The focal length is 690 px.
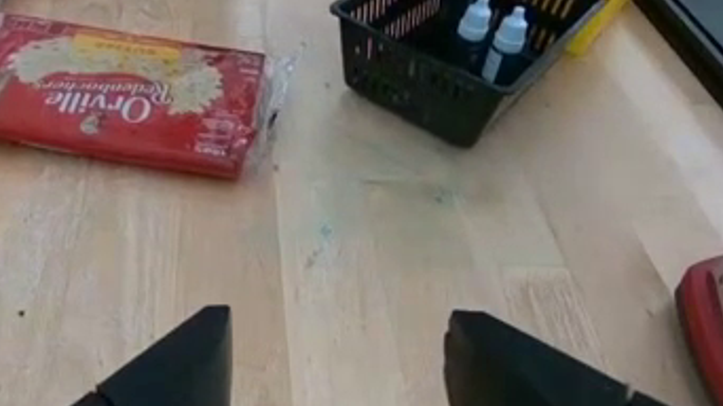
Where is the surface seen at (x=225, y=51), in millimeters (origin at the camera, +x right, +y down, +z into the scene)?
(-80, -88, 392)

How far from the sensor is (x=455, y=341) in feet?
0.333

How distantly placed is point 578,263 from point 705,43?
0.251 m

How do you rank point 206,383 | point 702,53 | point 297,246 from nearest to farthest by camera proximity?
point 206,383 < point 297,246 < point 702,53

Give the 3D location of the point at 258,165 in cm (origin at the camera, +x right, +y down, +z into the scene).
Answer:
(-5.4, -1.9, 35.4)

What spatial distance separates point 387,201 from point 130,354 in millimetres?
153

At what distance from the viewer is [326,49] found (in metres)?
0.447

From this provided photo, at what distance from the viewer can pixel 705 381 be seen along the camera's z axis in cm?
30.9

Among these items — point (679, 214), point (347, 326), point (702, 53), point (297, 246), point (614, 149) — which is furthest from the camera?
point (702, 53)

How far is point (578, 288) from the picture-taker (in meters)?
0.336

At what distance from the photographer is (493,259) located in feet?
1.112

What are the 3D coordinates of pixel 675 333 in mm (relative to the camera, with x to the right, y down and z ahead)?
(140, 59, 328)

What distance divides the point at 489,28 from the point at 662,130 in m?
0.124

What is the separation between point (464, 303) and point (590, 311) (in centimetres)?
5.9

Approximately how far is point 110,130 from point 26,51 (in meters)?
0.081

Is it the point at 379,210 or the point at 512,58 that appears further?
the point at 512,58

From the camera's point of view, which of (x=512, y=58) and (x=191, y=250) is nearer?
(x=191, y=250)

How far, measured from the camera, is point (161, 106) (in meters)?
0.348

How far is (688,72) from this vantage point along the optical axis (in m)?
0.510

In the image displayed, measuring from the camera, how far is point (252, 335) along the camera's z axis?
0.914ft

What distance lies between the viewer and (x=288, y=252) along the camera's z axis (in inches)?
12.42

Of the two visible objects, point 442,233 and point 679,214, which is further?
point 679,214

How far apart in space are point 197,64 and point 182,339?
31.4 centimetres
